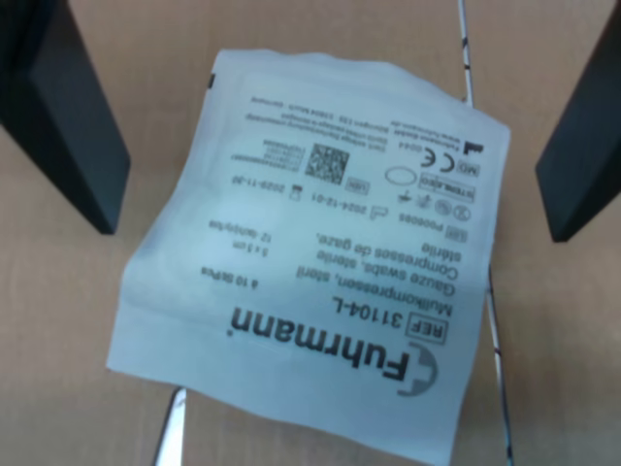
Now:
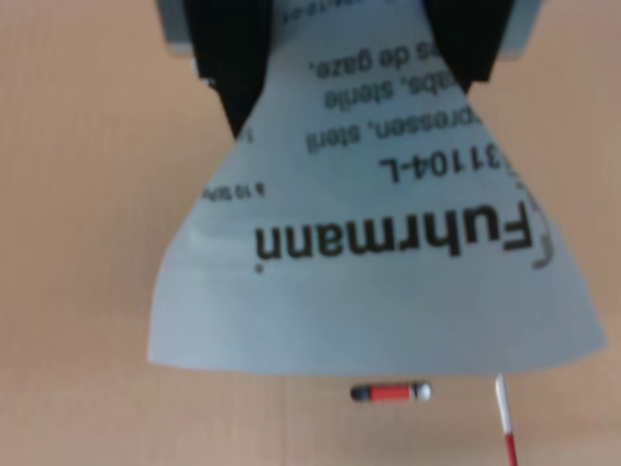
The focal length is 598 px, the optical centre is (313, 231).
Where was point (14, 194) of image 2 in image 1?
out of view
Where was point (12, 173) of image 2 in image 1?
out of view
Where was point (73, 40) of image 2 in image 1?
out of view
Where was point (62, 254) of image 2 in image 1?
out of view
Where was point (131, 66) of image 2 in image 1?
out of view
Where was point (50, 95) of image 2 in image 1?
out of view
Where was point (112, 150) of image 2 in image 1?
out of view
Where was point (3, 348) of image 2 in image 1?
out of view
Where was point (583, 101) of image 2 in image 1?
out of view
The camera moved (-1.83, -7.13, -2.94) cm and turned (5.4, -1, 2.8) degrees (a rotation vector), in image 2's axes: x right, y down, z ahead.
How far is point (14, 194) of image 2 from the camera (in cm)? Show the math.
In image 1: out of view, so can't triangulate
Depth ≈ 25.0 cm
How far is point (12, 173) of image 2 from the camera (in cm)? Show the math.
In image 1: out of view, so can't triangulate
Depth ≈ 25.4 cm
